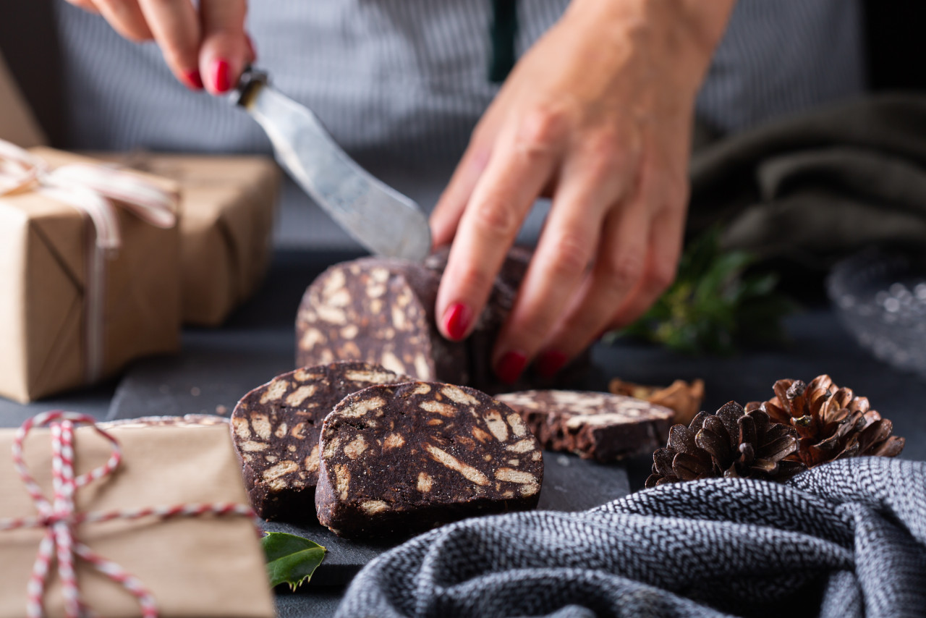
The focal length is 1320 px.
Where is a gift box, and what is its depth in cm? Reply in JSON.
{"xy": [218, 226], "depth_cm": 64.6}
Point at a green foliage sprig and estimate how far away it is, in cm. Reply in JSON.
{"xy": [716, 303], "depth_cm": 66.7}
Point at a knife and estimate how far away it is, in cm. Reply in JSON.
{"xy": [336, 174], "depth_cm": 55.8}
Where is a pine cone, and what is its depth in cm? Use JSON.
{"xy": [726, 448], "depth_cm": 43.4}
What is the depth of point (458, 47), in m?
0.797
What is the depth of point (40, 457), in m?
0.368
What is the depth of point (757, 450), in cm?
43.4
